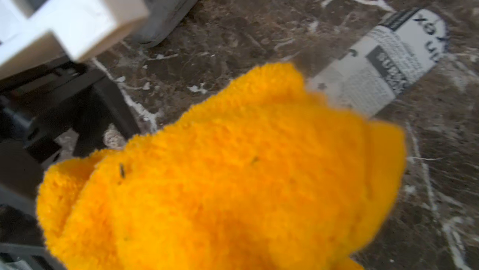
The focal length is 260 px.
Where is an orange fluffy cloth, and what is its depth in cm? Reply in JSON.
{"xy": [205, 229], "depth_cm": 6.0}
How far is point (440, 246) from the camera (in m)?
0.23
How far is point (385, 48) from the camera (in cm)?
22.9
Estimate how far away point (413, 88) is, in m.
0.25
